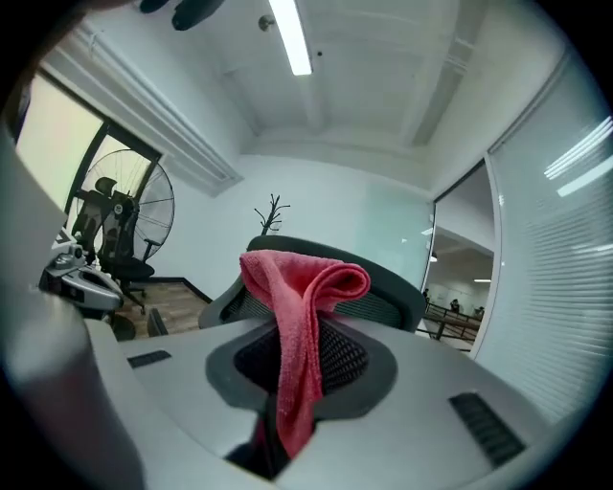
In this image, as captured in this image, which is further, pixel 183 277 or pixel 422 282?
pixel 183 277

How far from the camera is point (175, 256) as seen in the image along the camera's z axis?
191.3 cm

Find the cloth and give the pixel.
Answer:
(302, 321)

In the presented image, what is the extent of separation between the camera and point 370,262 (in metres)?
0.151

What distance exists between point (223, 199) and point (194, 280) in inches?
56.99

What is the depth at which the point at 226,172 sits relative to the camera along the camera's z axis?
80.86 inches

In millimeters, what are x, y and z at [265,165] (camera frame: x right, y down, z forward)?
(-655, -1229, 2103)

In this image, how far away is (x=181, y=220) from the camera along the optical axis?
1880mm

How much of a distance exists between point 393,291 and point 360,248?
149.0cm

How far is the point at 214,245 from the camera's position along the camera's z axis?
204.1 centimetres

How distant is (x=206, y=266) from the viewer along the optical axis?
201.7 centimetres

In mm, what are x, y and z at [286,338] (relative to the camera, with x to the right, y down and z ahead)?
(-11, 55, 73)

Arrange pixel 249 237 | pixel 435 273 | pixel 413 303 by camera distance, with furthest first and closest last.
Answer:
pixel 249 237, pixel 435 273, pixel 413 303

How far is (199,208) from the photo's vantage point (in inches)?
83.12

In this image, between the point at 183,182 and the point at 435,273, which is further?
the point at 183,182

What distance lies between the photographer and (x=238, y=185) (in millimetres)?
2128

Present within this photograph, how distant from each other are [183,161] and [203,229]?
113.0 cm

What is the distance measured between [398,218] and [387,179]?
1.832ft
